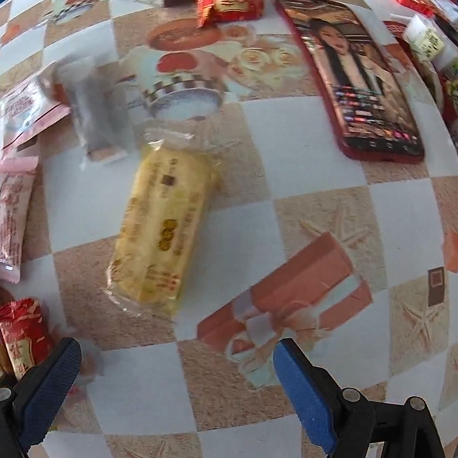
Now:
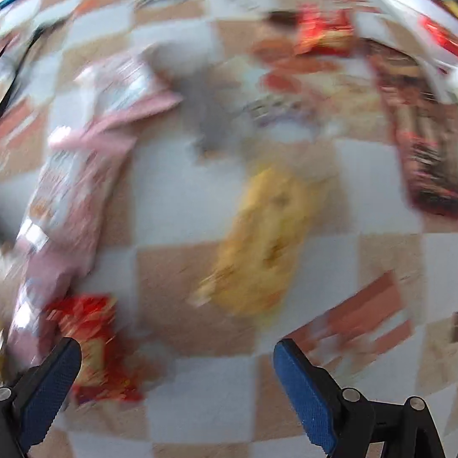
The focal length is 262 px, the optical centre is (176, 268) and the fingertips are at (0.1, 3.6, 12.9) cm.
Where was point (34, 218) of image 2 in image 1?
out of view
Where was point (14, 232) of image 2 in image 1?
out of view
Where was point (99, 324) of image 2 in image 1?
[25, 327]
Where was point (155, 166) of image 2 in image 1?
[63, 174]
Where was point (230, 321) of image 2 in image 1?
[143, 309]
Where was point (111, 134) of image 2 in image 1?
[21, 155]
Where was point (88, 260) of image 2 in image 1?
[17, 270]
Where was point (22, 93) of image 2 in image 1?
out of view
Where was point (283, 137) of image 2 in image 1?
[180, 115]
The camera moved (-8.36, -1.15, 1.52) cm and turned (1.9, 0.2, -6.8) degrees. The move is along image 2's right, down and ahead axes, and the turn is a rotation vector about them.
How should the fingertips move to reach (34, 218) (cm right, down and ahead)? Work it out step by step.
In image 1: out of view, so can't triangulate
Depth by eye ≈ 14.7 cm
Right of the camera ≈ -9.1 cm
Down from the camera ≈ -3.2 cm
Offset = (right, down, depth) - fingertips = (-9.1, -3.2, 14.7) - (0.1, 3.6, 12.9) = (-9.2, -6.8, 1.8) cm
Would the fingertips close on that exact spot? no
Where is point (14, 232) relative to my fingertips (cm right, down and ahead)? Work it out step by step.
In image 1: out of view, so can't triangulate
Depth by eye ≈ 16.2 cm
Right of the camera ≈ -11.7 cm
Down from the camera ≈ -2.6 cm
Offset = (right, down, depth) - fingertips = (-11.7, -2.6, 16.2) - (0.1, 3.6, 12.9) = (-11.8, -6.2, 3.3) cm
Would the fingertips close on that exact spot? no
